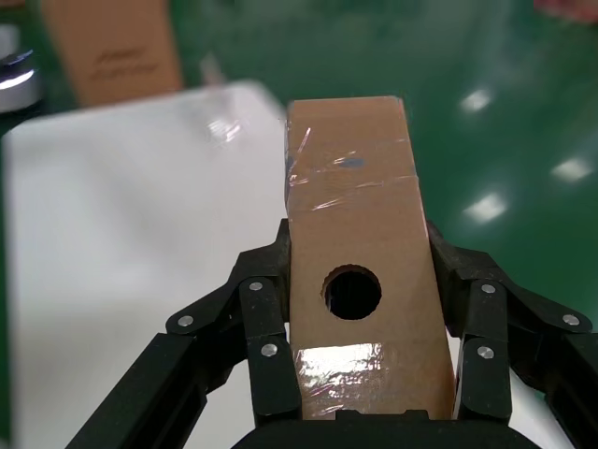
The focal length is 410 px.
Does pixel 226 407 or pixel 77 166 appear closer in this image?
pixel 226 407

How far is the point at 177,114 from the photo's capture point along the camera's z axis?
0.942 meters

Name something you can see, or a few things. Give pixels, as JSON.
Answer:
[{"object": "small brown rectangular box", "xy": [356, 252]}]

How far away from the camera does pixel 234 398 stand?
1.686 feet

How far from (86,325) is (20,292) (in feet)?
0.430

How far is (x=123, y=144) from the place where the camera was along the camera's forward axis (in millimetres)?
879

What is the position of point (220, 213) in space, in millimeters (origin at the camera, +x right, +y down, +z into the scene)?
(-135, -19, 727)

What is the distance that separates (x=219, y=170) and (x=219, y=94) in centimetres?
25.0

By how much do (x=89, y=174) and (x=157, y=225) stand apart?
21.6 cm

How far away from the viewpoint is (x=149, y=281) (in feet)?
2.105

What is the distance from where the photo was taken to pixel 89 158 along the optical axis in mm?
853

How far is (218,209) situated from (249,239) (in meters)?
0.096

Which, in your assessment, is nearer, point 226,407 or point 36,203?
point 226,407

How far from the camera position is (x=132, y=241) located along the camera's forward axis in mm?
698

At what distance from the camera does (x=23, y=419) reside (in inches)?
20.43

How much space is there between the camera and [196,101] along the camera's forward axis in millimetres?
973

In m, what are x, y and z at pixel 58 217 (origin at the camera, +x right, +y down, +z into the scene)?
(-0.418, -0.012, 0.746)

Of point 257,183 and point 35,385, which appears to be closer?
point 35,385
